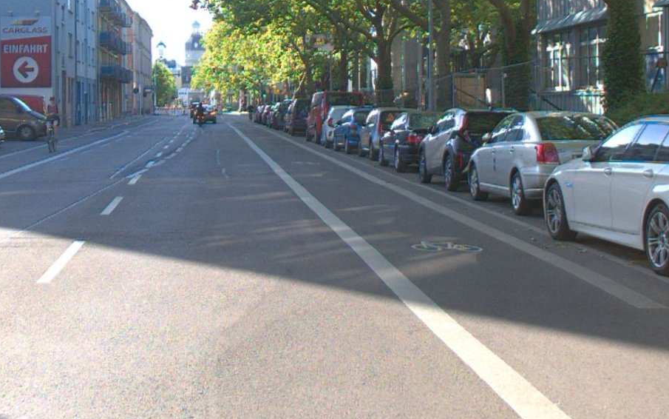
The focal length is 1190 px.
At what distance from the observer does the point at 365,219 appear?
54.0ft

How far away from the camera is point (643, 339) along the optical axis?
855 centimetres

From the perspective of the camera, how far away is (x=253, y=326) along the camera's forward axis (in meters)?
8.67

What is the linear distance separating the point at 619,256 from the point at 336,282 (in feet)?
11.8

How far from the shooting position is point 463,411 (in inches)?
253

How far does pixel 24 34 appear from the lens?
226 feet

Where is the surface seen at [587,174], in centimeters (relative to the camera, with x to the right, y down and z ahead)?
(283, -39, 1371)

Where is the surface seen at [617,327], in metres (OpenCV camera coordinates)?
(2.05, 0.81, 9.00)

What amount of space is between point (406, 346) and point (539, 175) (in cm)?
940

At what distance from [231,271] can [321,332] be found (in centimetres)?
290

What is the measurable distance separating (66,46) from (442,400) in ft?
238

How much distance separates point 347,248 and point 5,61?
5979cm

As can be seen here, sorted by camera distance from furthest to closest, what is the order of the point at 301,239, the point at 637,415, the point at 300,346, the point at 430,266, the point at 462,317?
the point at 301,239 → the point at 430,266 → the point at 462,317 → the point at 300,346 → the point at 637,415

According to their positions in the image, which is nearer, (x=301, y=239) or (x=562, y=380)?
(x=562, y=380)

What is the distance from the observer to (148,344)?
26.1 feet

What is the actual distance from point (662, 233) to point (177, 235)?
5497 millimetres

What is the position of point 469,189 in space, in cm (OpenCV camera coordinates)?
(250, -37, 2254)

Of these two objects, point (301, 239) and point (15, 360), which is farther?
point (301, 239)

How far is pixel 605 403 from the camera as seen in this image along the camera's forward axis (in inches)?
260

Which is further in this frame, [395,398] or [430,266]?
[430,266]

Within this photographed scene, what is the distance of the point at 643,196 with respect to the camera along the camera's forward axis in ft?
40.2

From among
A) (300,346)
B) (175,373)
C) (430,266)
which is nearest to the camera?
(175,373)

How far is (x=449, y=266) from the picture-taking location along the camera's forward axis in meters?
12.0
